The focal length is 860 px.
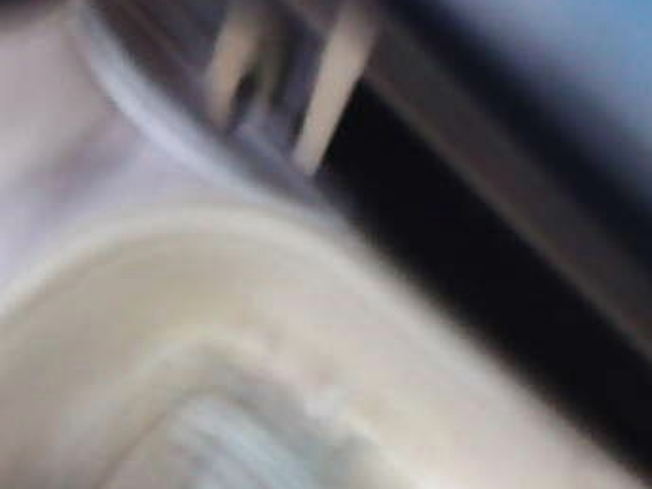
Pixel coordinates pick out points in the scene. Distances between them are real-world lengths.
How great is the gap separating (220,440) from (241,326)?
0.079 ft

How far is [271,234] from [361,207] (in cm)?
1.5

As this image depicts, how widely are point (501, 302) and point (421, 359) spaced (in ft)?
0.077

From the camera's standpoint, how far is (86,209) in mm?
182

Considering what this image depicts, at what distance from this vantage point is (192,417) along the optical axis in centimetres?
18.0

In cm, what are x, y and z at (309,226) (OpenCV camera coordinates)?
(-0.3, -0.3, 14.2)

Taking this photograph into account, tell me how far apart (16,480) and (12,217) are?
0.176 feet

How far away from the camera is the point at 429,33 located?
0.257 feet

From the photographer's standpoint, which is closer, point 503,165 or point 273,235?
point 503,165

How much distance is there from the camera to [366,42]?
3.30 inches

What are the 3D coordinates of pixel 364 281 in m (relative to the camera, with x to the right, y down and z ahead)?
(0.007, 0.006, 0.146)

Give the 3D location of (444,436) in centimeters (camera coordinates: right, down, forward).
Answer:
(2.3, 3.8, 17.4)

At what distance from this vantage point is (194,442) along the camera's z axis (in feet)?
0.590

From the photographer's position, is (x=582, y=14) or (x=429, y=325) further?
(x=429, y=325)

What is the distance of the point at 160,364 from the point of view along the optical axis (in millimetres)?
178

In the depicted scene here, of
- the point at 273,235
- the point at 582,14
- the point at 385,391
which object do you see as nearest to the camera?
the point at 582,14

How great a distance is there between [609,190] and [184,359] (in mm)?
119

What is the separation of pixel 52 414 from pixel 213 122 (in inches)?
2.71

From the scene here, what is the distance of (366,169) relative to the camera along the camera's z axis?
5.50 inches

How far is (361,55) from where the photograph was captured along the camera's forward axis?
0.281ft

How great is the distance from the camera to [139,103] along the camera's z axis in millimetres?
185

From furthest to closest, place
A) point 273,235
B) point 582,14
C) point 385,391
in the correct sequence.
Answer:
1. point 385,391
2. point 273,235
3. point 582,14

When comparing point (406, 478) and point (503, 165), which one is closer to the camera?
point (503, 165)
